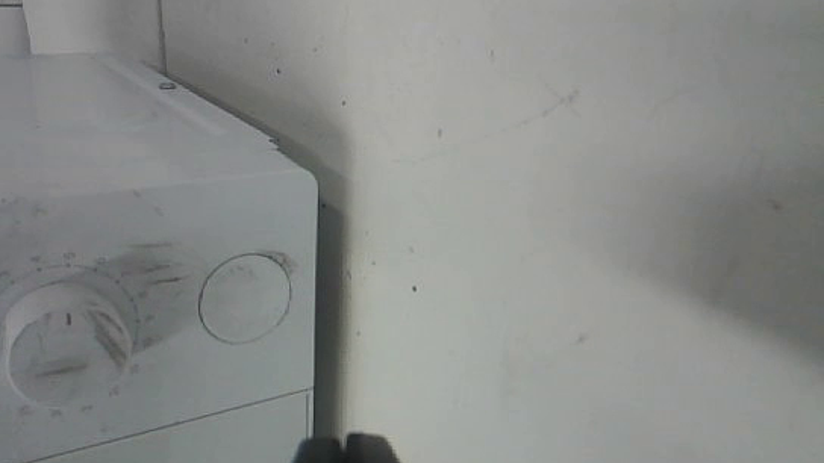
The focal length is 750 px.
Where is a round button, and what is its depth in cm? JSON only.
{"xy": [246, 294], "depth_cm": 27.2}
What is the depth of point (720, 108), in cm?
14.3
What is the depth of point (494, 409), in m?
0.222
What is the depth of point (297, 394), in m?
0.301
